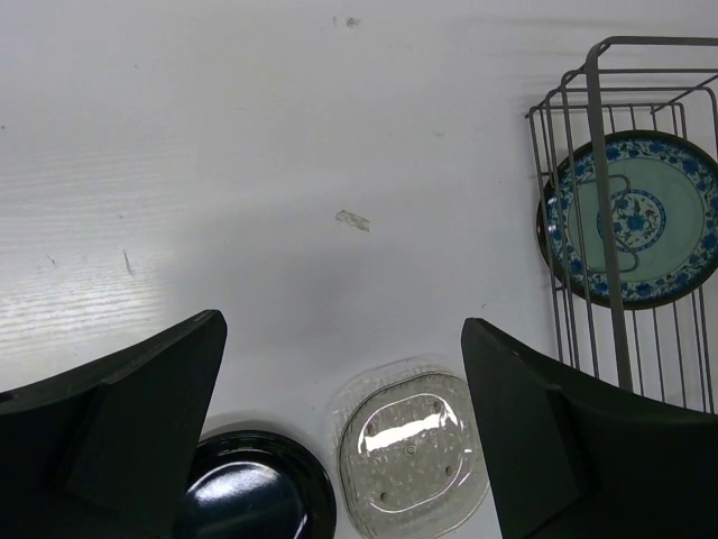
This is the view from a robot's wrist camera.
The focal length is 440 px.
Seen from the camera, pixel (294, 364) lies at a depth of three hundred fifty-three millimetres.
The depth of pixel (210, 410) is three hundred thirty-one millimetres.
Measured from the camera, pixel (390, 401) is three hundred eighty-two millimetres away.
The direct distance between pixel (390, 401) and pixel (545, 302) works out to one hundred eighty-seven millimetres.
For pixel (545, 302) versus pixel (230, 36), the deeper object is pixel (545, 302).
